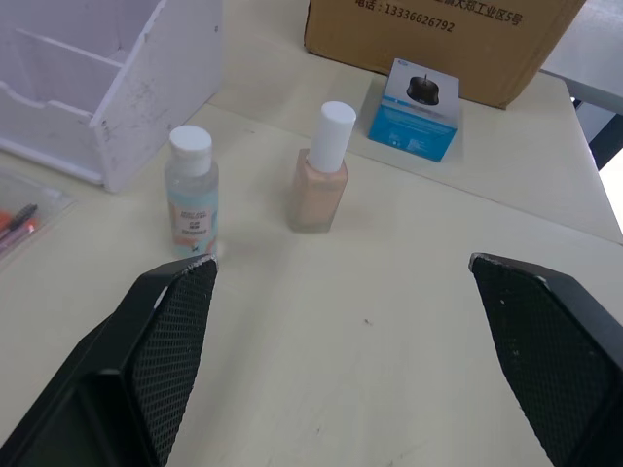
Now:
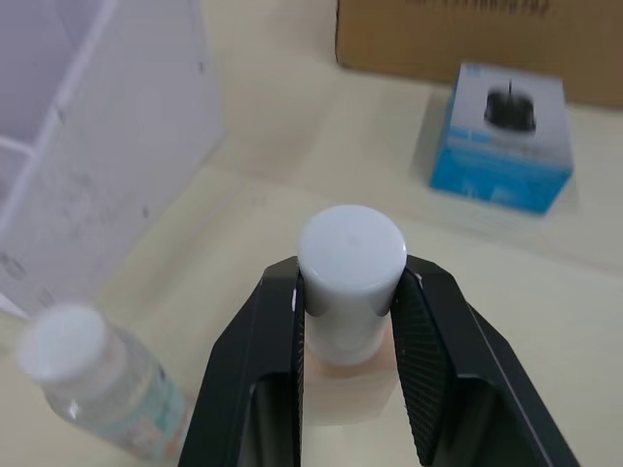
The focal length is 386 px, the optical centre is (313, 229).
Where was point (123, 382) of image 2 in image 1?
[208, 176]
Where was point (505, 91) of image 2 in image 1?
[422, 77]
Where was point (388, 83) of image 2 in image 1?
[342, 68]
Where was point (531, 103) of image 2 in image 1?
[437, 87]
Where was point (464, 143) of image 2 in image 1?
[393, 104]
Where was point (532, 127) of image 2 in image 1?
[436, 103]
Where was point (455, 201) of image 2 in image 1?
[384, 147]
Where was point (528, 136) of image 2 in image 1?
[433, 106]
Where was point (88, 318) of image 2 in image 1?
[199, 133]
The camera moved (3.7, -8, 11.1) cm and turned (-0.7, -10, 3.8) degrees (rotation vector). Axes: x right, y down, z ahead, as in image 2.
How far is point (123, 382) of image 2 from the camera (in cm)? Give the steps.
In image 1: (208, 176)
Lens distortion: small
Without the rotation = (208, 176) rotated by (0.7, 10, -3.8) degrees = (274, 178)
Disparity in y = 178 − 382 = -204 px
Pixels from centre = 178 − 229 = -51 px
Depth = (focal length × move down − pixels from centre × move ahead) / disparity = (386 × (-8) − (-51) × 11.1) / (-204) = (-3088 − (-566.1)) / (-204) = -2521.9 / (-204) = 12.4 cm
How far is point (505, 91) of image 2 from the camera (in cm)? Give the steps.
In image 1: (422, 77)
Lens distortion: small
Without the rotation = (422, 77) rotated by (0.7, 10, -3.8) degrees = (488, 51)
Disparity in y = 51 − 91 = -40 px
Pixels from centre = 51 − 229 = -178 px
Depth = (focal length × move down − pixels from centre × move ahead) / disparity = (386 × (-8) − (-178) × 11.1) / (-40) = (-3088 − (-1975.8)) / (-40) = -1112.2 / (-40) = 27.8 cm
